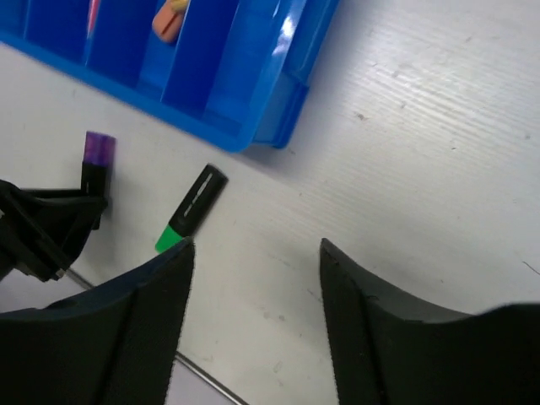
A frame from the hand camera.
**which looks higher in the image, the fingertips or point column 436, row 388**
The fingertips

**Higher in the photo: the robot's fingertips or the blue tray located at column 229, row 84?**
The blue tray located at column 229, row 84

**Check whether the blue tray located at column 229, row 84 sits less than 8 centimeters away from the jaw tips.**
No

